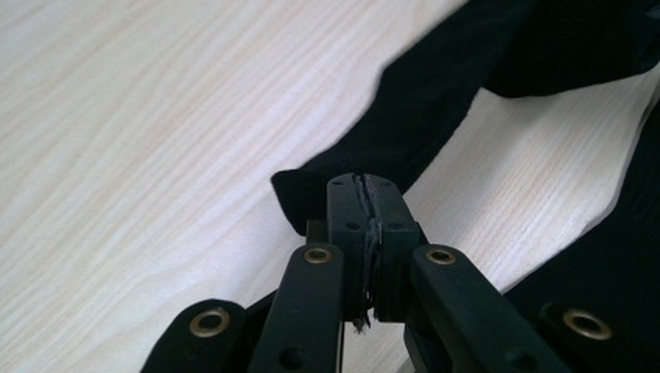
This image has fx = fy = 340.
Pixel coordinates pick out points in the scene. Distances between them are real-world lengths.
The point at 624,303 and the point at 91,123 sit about 12 inches from each other.
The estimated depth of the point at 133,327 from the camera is 6 inches.
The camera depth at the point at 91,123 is 8 inches.
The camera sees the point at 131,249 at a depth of 7 inches.
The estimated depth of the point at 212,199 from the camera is 7 inches.
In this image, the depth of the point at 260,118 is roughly 8 inches.
